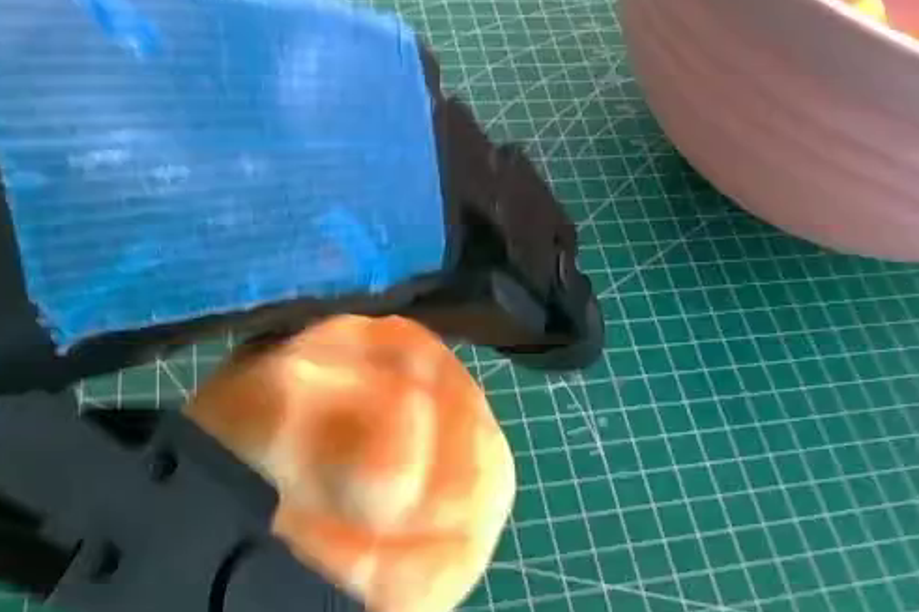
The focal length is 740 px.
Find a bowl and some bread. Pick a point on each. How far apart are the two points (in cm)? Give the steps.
Bowl: pixel (876, 146), depth ≈ 16.4 cm
Bread: pixel (373, 433), depth ≈ 10.3 cm
Offset in the image plane ≈ 12.4 cm
Depth offset = 16.4 - 10.3 = 6.1 cm
Distance = √(offset in the image plane² + depth offset²) = √(12.4² + 6.1²) = 13.8 cm
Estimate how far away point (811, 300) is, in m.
0.232
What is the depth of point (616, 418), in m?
0.202
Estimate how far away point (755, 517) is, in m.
0.192
